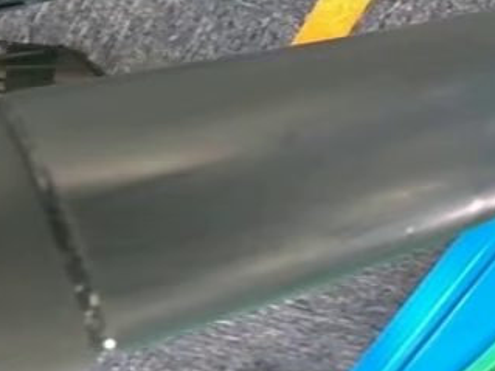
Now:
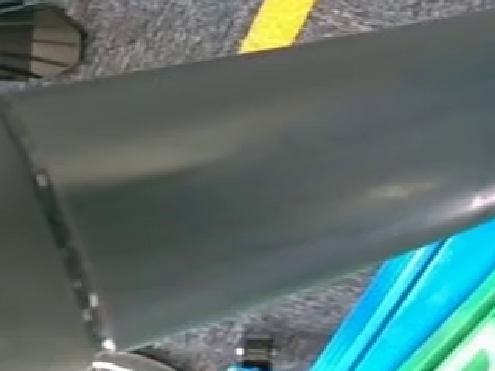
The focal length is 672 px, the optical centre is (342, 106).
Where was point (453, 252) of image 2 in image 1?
[461, 315]
